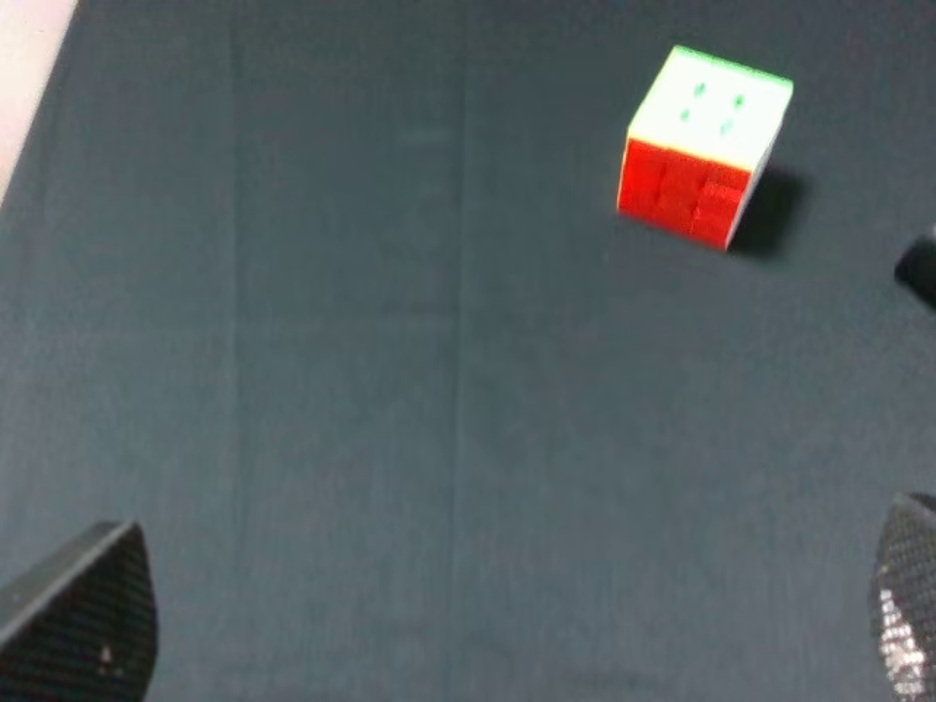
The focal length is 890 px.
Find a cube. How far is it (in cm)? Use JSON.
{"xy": [704, 130], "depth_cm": 39.5}
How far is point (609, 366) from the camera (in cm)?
41.2
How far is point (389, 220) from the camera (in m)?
0.459
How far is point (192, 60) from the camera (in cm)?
52.2
